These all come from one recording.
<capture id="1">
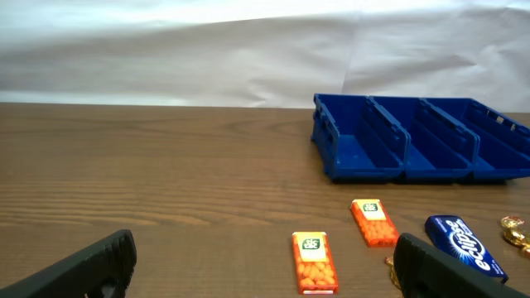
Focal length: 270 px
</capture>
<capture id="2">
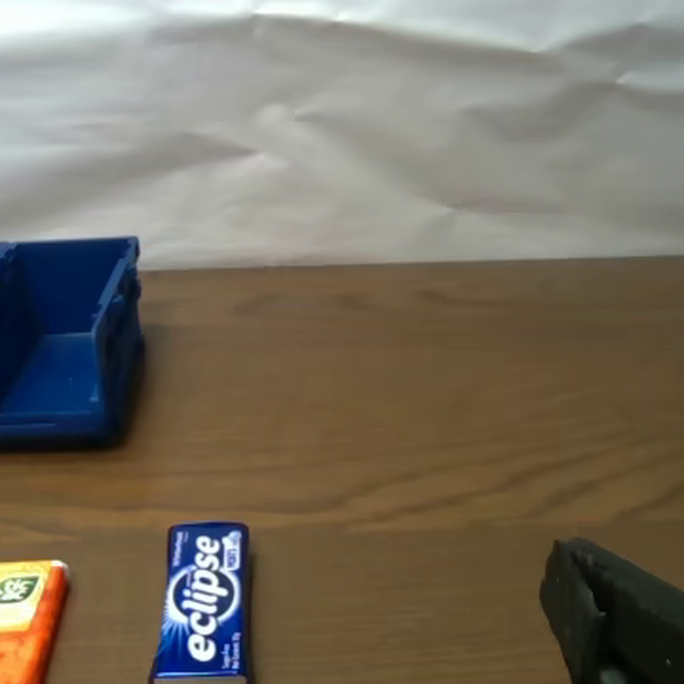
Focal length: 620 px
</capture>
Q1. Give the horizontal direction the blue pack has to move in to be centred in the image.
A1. right

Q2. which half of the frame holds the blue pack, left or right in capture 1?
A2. right

